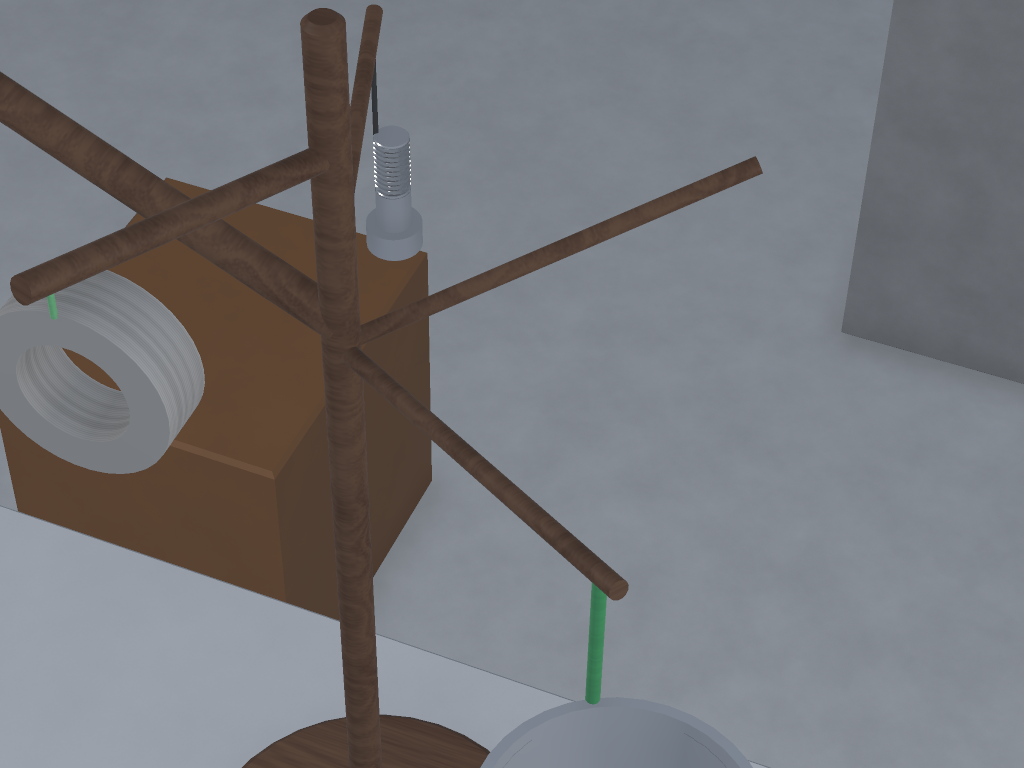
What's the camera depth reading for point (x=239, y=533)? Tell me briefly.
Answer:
I'd estimate 6.0 feet.
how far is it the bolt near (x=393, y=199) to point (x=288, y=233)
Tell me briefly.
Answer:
Estimated: 4.1 feet.
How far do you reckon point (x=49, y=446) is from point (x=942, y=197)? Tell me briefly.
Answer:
Approximately 5.5 feet.
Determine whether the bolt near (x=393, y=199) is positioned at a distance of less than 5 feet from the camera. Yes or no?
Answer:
Yes.
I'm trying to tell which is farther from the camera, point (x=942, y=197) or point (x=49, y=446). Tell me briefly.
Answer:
Point (x=942, y=197) is the farther one.
